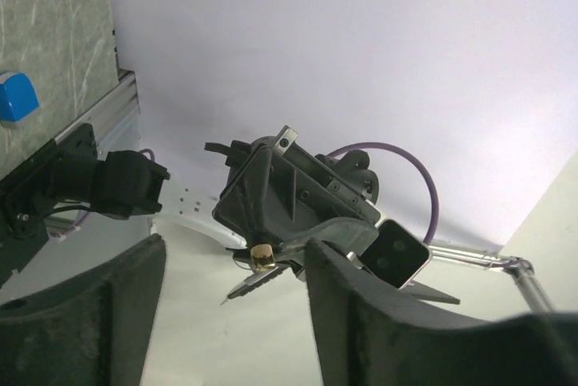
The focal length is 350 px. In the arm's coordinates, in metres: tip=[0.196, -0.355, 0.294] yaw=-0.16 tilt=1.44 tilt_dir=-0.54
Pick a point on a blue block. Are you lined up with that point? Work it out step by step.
Blue block: at (11, 88)
Going straight down, the gripper lands at: (233, 235)
Error right in the picture ≈ 0.147 m (measured parallel to the ground, though from here the point appears left of the landing spot)
Error up in the picture ≈ -0.159 m (measured parallel to the ground, though from here the point appears above the landing spot)
Picture right, in the arm's axes = (cos(yaw), sin(yaw)) = (cos(-0.16), sin(-0.16)) = (0.987, -0.159)
Picture up, in the arm's axes = (-sin(yaw), cos(yaw)) = (0.159, 0.987)
Move = error right * picture right + error up * picture up = 0.147 * (0.987, -0.159) + (-0.159) * (0.159, 0.987) = (0.120, -0.180) m
Goal = tip + move = (0.196, -0.355) + (0.120, -0.180) = (0.316, -0.535) m
Distance to move = sqrt(0.120^2 + (-0.180)^2) = 0.216 m
Lined up (within 0.02 m)? 0.216 >= 0.02, so no
